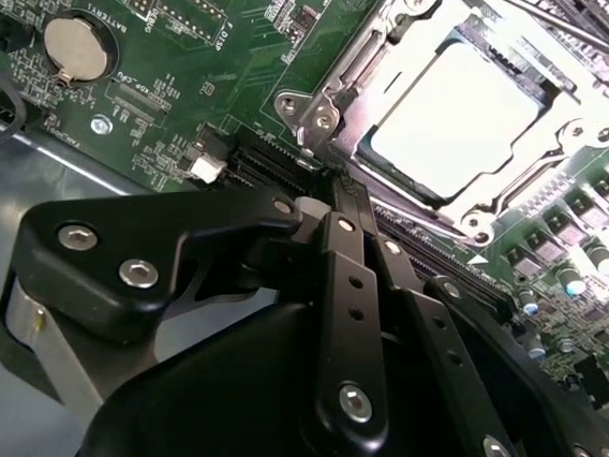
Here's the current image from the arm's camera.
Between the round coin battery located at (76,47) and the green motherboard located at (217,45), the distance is 4.5 centimeters.
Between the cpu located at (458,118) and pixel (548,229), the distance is 6.8 centimeters.
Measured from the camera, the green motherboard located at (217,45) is 13.9 centimeters away.
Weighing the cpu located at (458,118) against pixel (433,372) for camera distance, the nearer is pixel (433,372).
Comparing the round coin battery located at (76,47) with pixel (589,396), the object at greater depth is pixel (589,396).
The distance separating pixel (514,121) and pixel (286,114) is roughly 7.7 centimeters.
